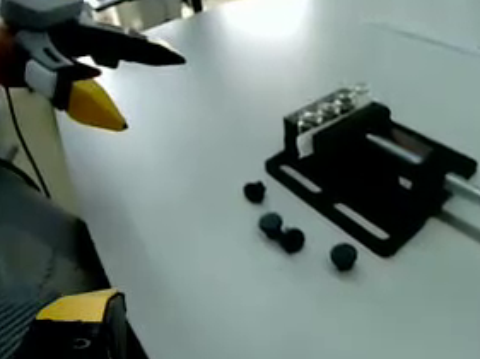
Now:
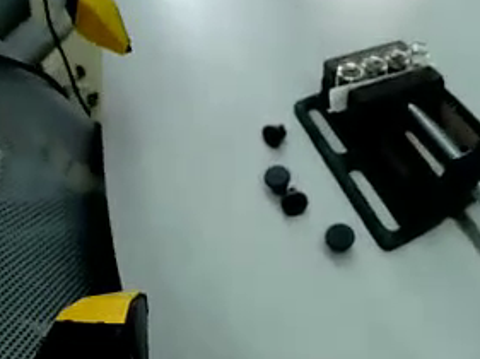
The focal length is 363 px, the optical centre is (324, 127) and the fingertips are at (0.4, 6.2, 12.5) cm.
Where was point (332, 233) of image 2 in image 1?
[335, 254]
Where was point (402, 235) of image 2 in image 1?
[395, 241]
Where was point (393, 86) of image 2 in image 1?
[349, 123]
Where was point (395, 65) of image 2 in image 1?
[345, 107]
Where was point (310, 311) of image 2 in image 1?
[336, 325]
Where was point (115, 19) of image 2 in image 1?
[107, 101]
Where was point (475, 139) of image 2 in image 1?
[430, 150]
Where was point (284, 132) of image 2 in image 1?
[263, 187]
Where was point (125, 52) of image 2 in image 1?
[122, 129]
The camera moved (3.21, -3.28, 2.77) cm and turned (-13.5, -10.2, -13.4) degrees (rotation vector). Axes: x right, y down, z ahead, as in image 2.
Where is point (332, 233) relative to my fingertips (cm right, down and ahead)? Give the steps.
In image 1: (335, 254)
Lens distortion: small
Without the rotation = (335, 254) rotated by (13.5, 10.2, 13.4) degrees = (379, 172)
Shift in y = 172 - 233 = -61 px
Pixels from centre = 172 - 127 = 45 px
Depth = (focal length × move down - pixels from centre × move ahead) / shift = (363 × (-3.28) - 45 × 2.77) / (-61) = (-1190.64 - 124.65) / (-61) = -1315.29 / (-61) = 21.6 cm
Right of the camera ≈ 0.5 cm
Down from the camera ≈ 6.5 cm
Offset = (right, down, depth) - fingertips = (0.5, 6.5, 21.6) - (0.4, 6.2, 12.5) = (0.1, 0.3, 9.1) cm
Between the fingers? no
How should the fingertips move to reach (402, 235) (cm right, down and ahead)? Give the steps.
In image 1: (395, 241)
Lens distortion: small
Without the rotation = (395, 241) rotated by (13.5, 10.2, 13.4) degrees = (440, 176)
Shift in y = 176 - 235 = -59 px
Pixels from centre = 176 - 127 = 49 px
Depth = (focal length × move down - pixels from centre × move ahead) / shift = (363 × (-3.28) - 49 × 2.77) / (-59) = (-1190.64 - 135.73) / (-59) = -1326.37 / (-59) = 22.5 cm
Right of the camera ≈ 5.0 cm
Down from the camera ≈ 7.0 cm
Offset = (right, down, depth) - fingertips = (5.0, 7.0, 22.5) - (0.4, 6.2, 12.5) = (4.6, 0.8, 10.0) cm
Between the fingers? no
